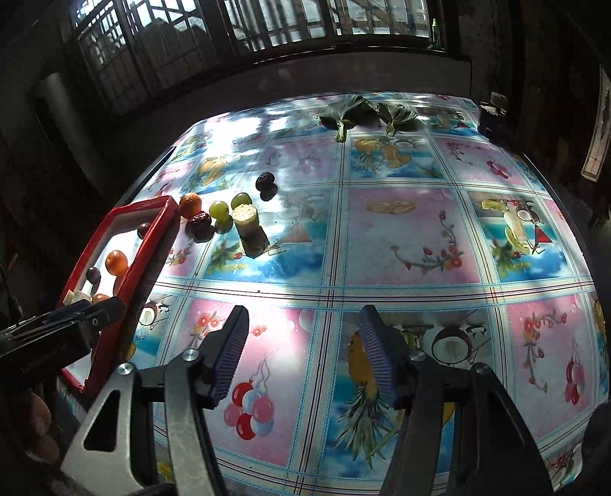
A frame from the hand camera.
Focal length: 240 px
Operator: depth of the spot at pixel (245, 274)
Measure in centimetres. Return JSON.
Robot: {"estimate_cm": 22}
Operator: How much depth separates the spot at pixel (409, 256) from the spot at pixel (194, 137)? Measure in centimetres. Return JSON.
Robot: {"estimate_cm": 34}
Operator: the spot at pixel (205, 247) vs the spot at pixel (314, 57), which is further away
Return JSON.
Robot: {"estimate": "spot at pixel (314, 57)"}
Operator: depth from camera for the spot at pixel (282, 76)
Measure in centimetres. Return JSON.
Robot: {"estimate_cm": 100}
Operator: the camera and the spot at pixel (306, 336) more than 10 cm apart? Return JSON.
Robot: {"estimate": true}
